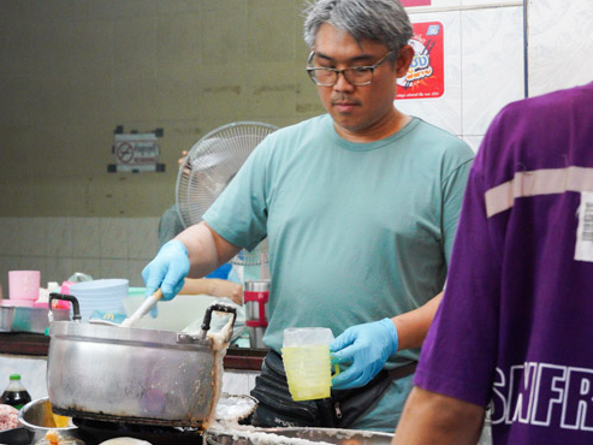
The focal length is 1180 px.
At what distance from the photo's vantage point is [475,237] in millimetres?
1352

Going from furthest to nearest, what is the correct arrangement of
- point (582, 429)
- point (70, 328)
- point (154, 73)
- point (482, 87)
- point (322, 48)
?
point (154, 73) > point (482, 87) > point (322, 48) > point (70, 328) > point (582, 429)

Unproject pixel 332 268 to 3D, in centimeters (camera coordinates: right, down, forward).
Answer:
(8, 10, 263)

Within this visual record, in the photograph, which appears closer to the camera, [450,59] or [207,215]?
[207,215]

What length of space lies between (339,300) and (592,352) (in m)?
1.38

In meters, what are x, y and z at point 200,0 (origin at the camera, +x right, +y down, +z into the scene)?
(-0.63, -1.46, 7.72)

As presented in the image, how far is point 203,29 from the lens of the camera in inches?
304

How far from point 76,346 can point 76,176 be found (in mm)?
5886

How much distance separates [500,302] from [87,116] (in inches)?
274

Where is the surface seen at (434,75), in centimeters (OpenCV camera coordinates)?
(46, -50, 405)

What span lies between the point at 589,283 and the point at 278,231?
152 cm

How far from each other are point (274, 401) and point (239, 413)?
11cm

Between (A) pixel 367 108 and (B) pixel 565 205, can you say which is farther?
(A) pixel 367 108

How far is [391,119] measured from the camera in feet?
8.92

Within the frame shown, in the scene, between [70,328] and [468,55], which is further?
[468,55]

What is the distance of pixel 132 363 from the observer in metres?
2.17

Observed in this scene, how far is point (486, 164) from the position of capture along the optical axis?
134cm

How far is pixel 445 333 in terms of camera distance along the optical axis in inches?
53.9

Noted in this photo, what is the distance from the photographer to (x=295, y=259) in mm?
2697

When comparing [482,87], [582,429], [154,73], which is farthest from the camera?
[154,73]

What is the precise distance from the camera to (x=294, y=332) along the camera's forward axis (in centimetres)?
234

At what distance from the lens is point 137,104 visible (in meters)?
7.91

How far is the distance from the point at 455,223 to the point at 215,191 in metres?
1.55
